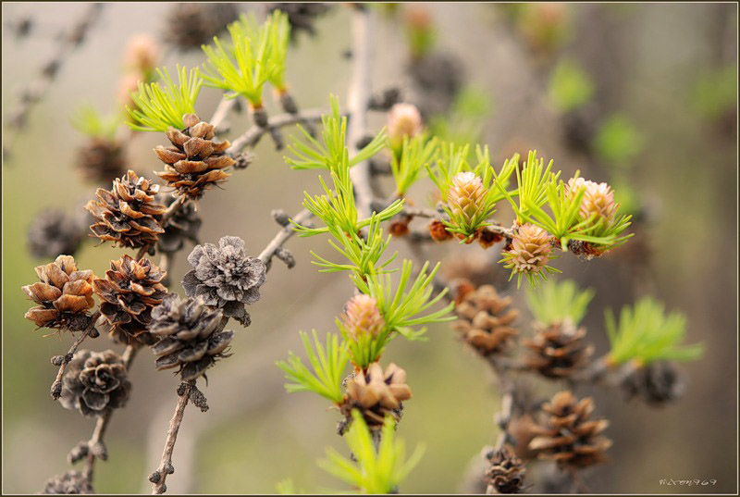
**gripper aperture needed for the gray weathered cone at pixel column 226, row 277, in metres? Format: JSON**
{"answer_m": 0.021}

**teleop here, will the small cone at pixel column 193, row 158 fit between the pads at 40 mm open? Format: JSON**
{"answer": true}

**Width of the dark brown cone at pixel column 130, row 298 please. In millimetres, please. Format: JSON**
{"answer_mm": 22}

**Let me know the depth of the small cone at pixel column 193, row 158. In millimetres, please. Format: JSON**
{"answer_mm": 185}

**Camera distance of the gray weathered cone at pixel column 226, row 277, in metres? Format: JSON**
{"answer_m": 0.174}

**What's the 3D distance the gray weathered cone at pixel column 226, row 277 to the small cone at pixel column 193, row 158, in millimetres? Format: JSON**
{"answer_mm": 36}

